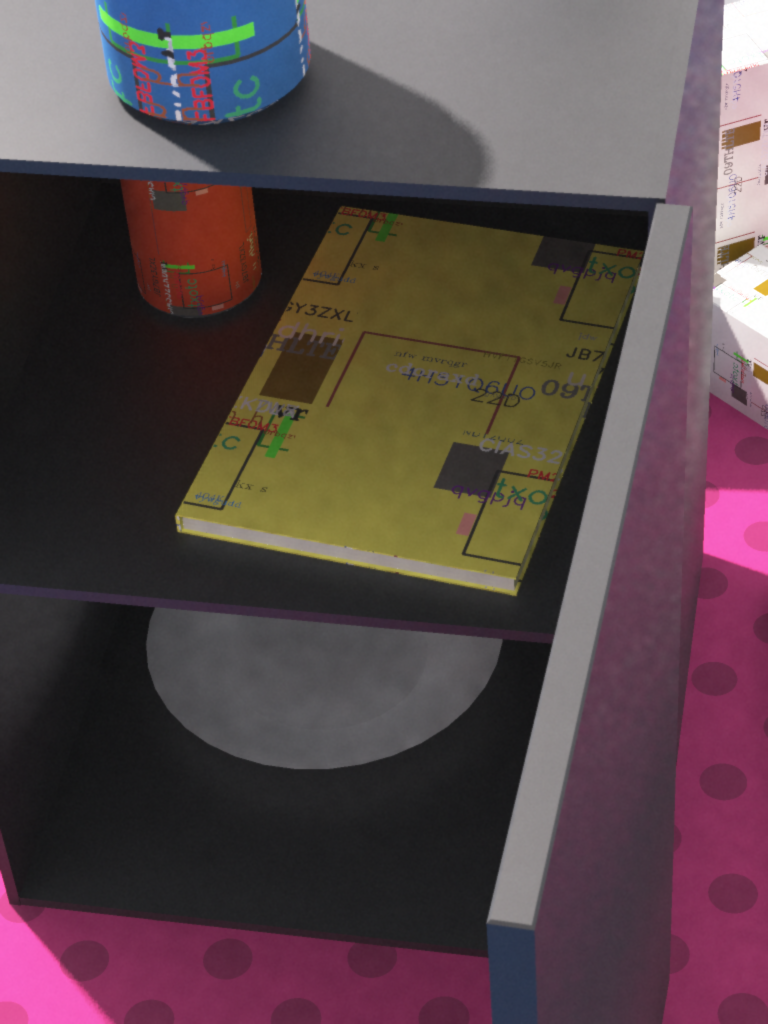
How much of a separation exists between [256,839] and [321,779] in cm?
5.4

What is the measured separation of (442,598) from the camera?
1.156 metres

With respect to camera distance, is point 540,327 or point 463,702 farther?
point 463,702

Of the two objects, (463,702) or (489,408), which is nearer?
(489,408)

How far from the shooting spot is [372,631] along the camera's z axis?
1.481 metres

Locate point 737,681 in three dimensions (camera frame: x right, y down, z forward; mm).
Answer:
(205, 98, 1449)

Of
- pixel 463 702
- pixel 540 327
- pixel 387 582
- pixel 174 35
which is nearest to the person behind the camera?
pixel 174 35

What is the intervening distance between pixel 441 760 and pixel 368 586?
10.70 inches

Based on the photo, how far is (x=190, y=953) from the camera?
1335mm

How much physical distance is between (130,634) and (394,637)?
0.523ft

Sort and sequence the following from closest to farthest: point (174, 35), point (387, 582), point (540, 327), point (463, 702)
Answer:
point (174, 35)
point (387, 582)
point (540, 327)
point (463, 702)

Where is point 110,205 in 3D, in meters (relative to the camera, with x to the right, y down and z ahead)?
(-0.152, -0.170, 1.388)

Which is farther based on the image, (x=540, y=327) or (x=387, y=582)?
(x=540, y=327)

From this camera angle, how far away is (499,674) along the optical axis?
57.32 inches

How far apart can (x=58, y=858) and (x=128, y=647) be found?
159 mm

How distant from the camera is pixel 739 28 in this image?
1.553 meters

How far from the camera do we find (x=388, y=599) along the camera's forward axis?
115.8 centimetres

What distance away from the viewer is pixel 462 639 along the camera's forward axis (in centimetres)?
146.0

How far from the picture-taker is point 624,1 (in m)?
1.052

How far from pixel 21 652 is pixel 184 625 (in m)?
0.167

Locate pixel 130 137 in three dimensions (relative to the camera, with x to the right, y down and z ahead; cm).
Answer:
(-10.2, -15.0, 100.4)

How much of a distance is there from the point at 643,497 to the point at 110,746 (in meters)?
0.618

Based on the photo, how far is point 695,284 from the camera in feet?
3.938
